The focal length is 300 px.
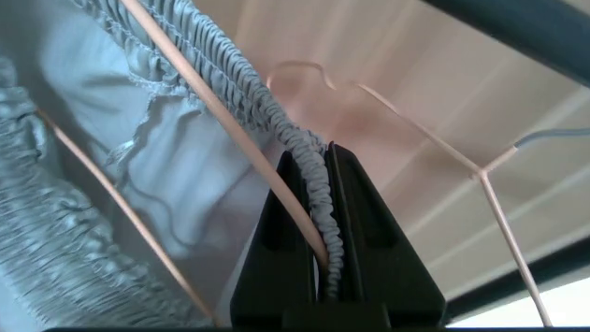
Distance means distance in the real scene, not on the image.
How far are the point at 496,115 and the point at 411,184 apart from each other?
8.11 inches

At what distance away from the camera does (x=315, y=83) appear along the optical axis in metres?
0.471

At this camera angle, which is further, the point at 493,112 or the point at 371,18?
the point at 493,112

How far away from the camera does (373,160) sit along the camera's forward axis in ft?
2.014

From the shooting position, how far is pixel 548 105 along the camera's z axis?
0.520 meters

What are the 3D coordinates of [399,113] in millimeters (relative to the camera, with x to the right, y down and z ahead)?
(173, -87, 507)

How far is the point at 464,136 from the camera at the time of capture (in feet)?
1.872

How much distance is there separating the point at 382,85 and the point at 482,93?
6.65 inches

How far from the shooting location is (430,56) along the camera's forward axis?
429 millimetres

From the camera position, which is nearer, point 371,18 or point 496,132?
point 371,18

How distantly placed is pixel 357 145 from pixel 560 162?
345 millimetres

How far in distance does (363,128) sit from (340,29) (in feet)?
0.626

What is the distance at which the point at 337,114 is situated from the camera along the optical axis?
51.7 cm

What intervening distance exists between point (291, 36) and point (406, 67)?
0.172 metres

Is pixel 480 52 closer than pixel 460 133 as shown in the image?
Yes

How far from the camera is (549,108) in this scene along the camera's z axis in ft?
1.727

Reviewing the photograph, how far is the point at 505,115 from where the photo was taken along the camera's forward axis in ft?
1.749

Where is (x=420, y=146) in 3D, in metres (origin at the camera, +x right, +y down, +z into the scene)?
(0.239, -0.037, 0.585)

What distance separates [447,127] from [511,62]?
0.468 ft

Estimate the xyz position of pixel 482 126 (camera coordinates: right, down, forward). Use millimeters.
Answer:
(342, -72, 554)

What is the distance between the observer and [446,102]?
500 millimetres
